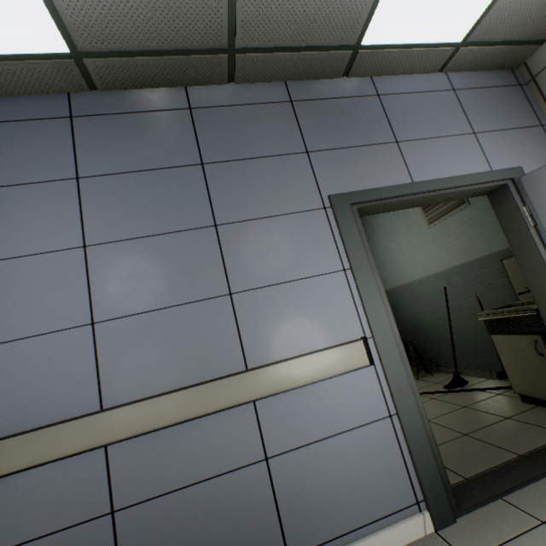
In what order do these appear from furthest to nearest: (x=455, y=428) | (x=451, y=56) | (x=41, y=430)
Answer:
(x=455, y=428)
(x=451, y=56)
(x=41, y=430)

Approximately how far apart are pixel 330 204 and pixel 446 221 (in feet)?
9.37

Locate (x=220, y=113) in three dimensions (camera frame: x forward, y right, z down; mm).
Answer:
(2107, -405, -1228)

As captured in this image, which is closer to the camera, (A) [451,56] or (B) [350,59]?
(B) [350,59]

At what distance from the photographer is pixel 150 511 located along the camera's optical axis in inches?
55.9

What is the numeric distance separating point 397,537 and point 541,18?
404cm

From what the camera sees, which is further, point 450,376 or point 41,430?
point 450,376

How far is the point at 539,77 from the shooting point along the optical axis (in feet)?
8.77

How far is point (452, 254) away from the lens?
398 cm

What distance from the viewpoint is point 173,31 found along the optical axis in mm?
1745

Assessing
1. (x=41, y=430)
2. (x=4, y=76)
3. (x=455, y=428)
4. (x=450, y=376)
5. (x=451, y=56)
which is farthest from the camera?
(x=450, y=376)

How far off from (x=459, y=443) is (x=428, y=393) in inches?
54.5

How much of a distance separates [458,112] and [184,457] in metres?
3.48

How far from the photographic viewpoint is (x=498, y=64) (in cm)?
269

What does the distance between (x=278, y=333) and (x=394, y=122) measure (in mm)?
2071

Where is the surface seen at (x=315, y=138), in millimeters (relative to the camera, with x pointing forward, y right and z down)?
(2189, 339, -1078)

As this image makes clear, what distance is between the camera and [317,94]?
231 cm

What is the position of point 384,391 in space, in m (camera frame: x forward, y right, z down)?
(1.77, 0.72, 0.76)

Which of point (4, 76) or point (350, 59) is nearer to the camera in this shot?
point (4, 76)

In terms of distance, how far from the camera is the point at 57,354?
5.03ft

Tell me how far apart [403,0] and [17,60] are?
257 cm

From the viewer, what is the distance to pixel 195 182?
193 cm

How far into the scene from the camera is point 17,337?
60.0 inches
